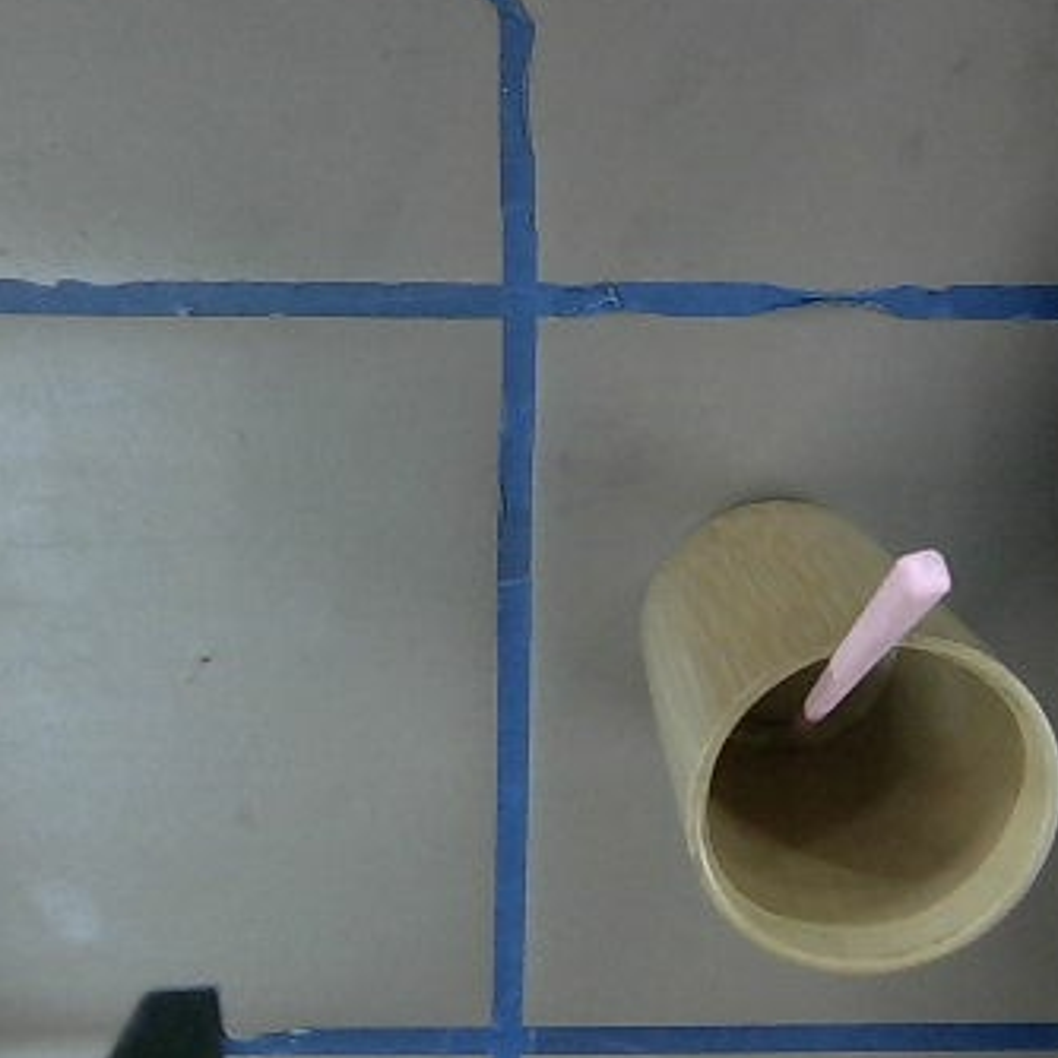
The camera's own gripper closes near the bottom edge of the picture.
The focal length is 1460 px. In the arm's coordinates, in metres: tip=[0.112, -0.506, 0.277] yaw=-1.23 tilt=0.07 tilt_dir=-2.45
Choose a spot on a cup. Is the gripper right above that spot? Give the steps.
Cup: at (860, 841)
Where the gripper would land: (573, 530)
Offset right in the image ≈ 0.071 m
Offset up in the image ≈ -0.070 m
Image right, in the arm's axes = (cos(yaw), sin(yaw)) = (cos(-1.23), sin(-1.23)) = (0.334, -0.942)
Image up, in the arm's axes = (-sin(yaw), cos(yaw)) = (0.942, 0.334)
Move = offset right * image right + offset up * image up = 0.071 * (0.334, -0.942) + (-0.070) * (0.942, 0.334) = (-0.042, -0.090) m
Goal = tip + move = (0.112, -0.506) + (-0.042, -0.090) = (0.070, -0.596) m
Length of the move = sqrt((-0.042)^2 + (-0.090)^2) = 0.099 m
Lined up (within 0.02 m)? 0.099 >= 0.02, so no
